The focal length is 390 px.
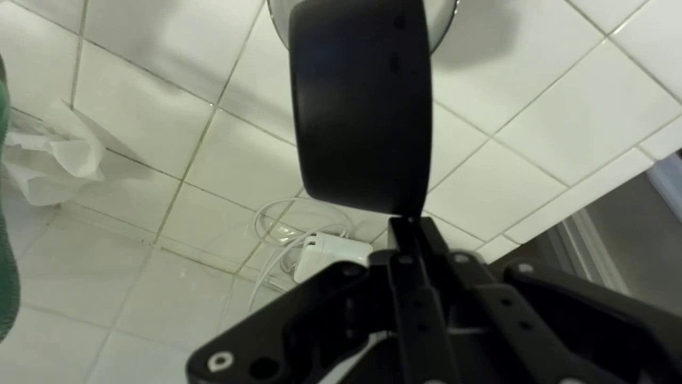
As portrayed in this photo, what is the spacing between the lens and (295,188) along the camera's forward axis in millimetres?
445

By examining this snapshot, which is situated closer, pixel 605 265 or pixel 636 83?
pixel 636 83

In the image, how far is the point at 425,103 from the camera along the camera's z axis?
0.384 feet

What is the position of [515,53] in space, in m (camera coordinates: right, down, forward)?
(0.139, -0.114, 0.316)

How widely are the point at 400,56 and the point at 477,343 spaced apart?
0.08 metres

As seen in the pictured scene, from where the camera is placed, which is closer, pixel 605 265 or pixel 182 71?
pixel 182 71

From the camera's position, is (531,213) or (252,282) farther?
(252,282)

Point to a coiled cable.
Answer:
(287, 242)

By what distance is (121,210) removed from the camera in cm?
49.3

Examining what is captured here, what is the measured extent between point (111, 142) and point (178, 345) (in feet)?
0.77

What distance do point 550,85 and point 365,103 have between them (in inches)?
11.09

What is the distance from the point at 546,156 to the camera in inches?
15.34

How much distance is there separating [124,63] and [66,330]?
267 mm

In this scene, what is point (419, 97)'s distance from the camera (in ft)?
0.38

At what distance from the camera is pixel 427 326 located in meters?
0.09

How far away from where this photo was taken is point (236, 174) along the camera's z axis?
1.417 feet

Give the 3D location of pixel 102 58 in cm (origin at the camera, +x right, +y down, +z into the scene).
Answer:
(-20.9, -11.8, 33.8)

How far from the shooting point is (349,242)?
1.577ft
